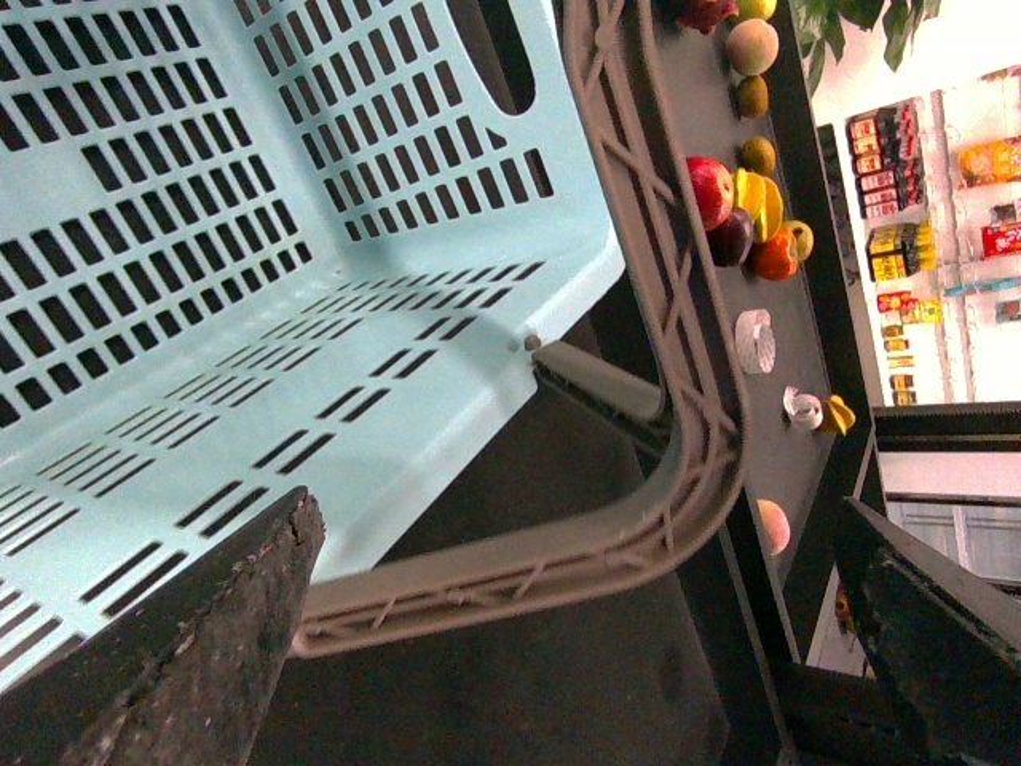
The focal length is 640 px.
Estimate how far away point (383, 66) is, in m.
0.330
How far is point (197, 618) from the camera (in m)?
0.070
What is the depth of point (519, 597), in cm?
13.0
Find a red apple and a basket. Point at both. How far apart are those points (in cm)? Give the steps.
Red apple: pixel (710, 176), depth ≈ 78.6 cm
Basket: pixel (295, 224), depth ≈ 39.1 cm
Gap across the image ≈ 41.4 cm
Depth gap = 78.6 - 39.1 = 39.5 cm
Total distance = sqrt(gap across the image^2 + depth gap^2) = sqrt(41.4^2 + 39.5^2) = 57.2 cm
